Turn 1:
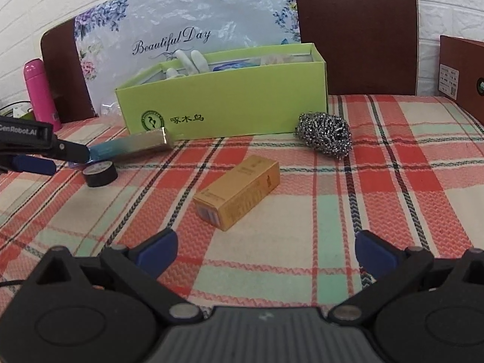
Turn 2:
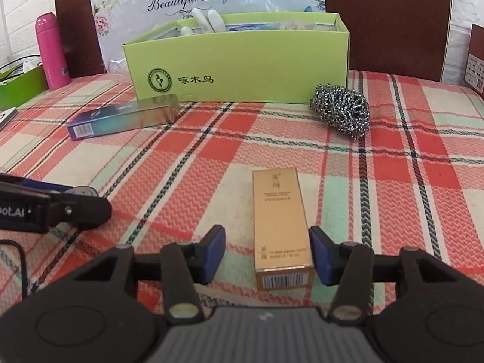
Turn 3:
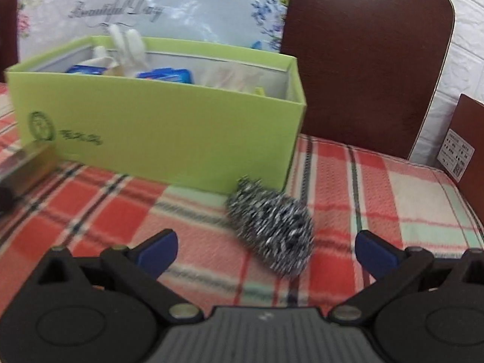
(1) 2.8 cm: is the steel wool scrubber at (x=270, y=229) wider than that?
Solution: yes
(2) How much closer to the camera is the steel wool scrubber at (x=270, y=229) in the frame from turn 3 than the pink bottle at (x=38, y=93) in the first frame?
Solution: 32.5 cm
